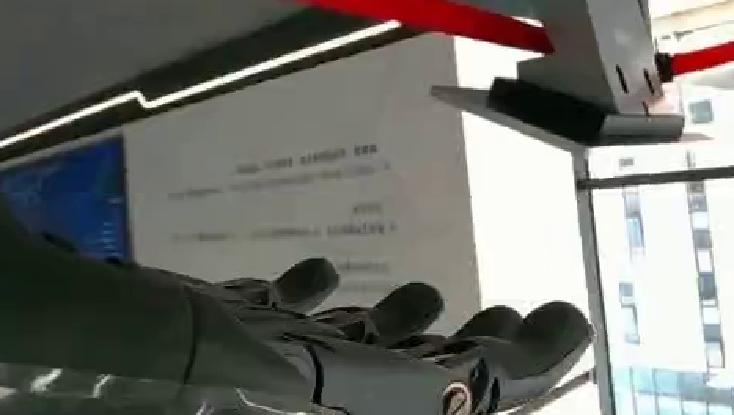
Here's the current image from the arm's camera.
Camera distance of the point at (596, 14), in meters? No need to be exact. 1.04 meters
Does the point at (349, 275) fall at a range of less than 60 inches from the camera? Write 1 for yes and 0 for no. 0
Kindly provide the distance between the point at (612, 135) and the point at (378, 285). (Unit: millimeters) 2414 millimeters
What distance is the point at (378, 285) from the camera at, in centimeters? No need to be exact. 333 centimeters
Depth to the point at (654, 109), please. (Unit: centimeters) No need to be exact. 111 centimeters
